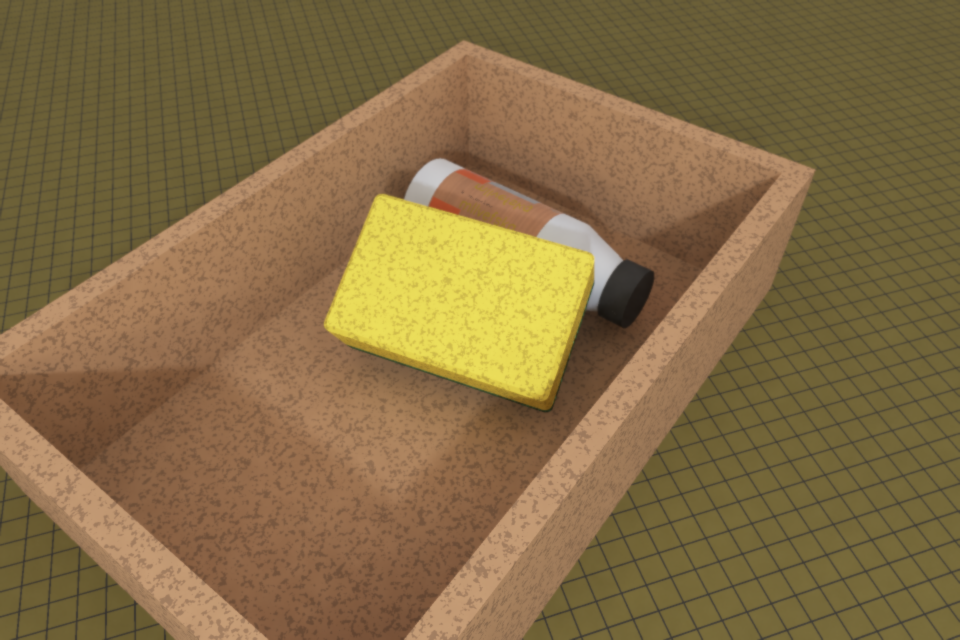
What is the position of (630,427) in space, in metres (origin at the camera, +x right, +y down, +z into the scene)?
(0.052, 0.037, 0.265)

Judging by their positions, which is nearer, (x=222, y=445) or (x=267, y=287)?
(x=222, y=445)

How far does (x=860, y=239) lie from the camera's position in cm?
42.3

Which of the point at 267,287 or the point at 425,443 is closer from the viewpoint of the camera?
the point at 425,443

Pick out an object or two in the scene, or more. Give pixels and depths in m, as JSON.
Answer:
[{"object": "sponge", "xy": [463, 300], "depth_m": 0.321}]

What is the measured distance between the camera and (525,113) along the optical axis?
1.360ft

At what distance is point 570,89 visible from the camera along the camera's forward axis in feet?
1.28

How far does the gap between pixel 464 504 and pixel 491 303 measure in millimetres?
83

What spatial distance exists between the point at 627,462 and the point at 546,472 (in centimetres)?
6.3

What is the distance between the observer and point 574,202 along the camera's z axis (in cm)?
43.2

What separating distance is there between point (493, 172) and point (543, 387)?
7.55 inches

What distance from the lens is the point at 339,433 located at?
1.098 feet

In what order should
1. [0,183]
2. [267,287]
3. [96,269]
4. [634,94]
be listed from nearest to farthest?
[267,287], [96,269], [0,183], [634,94]

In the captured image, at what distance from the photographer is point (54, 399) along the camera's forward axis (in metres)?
0.30

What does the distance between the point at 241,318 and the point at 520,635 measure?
0.19 metres

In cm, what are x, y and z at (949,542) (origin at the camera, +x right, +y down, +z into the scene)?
(18.5, 8.8, 30.1)

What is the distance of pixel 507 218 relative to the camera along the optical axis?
367 mm

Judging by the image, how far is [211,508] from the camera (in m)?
0.31
